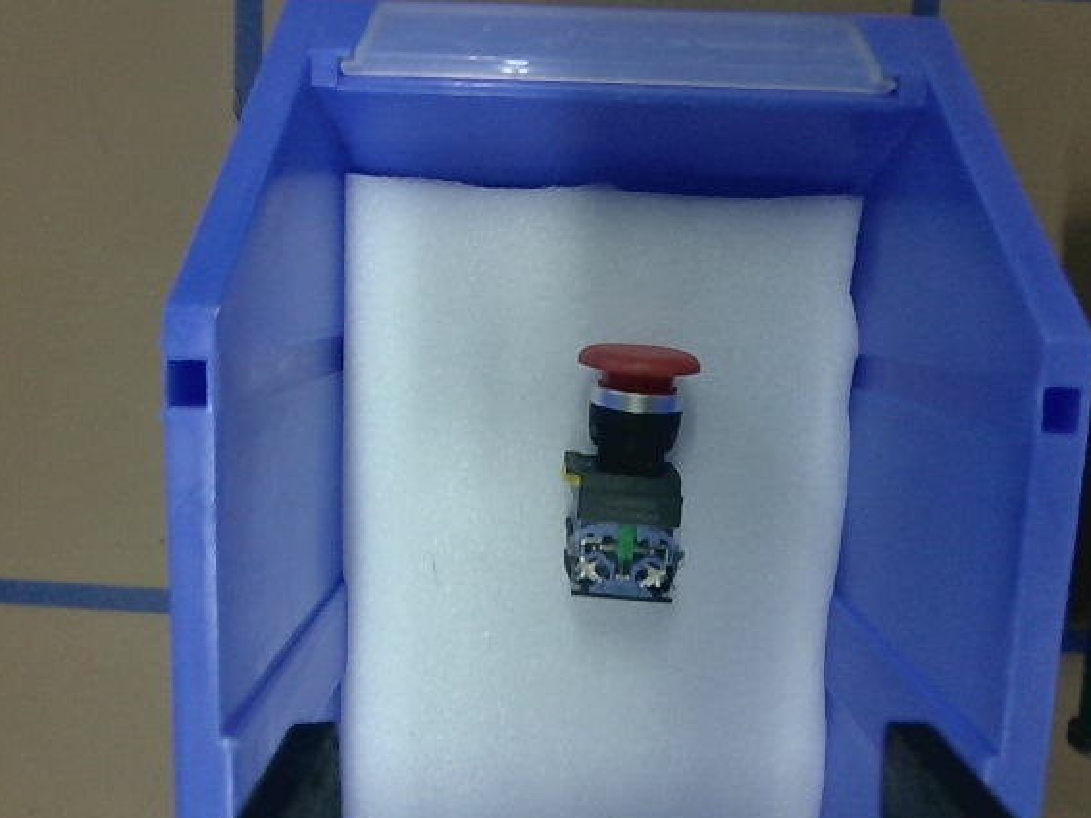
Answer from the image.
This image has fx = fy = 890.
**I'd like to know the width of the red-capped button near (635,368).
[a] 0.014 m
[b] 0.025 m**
[a]

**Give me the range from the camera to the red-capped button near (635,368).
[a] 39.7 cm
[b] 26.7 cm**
[b]

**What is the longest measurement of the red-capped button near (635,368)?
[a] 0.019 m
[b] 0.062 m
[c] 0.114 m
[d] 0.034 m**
[d]

